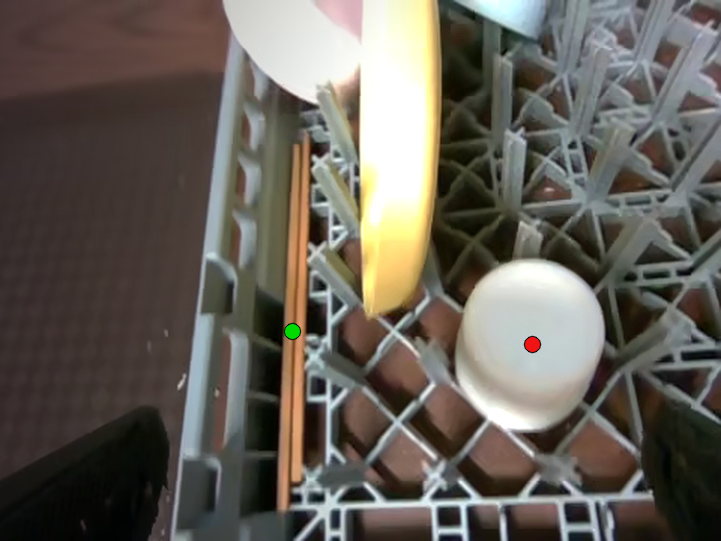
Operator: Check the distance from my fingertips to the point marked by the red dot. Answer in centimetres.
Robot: 11.8
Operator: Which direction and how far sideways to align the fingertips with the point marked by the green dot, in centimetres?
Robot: left: 6.8
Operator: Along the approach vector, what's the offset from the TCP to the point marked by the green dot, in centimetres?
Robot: 19.1
